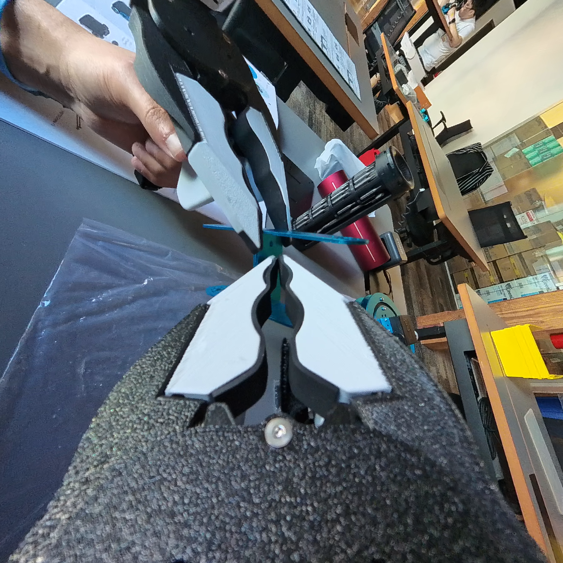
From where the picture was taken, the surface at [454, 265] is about 385 centimeters away.
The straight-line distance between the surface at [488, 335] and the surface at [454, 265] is 345 centimeters.
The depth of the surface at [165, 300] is 23 centimeters.
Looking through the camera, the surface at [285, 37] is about 71 centimeters away.
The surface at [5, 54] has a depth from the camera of 17 centimeters.
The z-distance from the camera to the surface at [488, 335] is 102 centimeters.
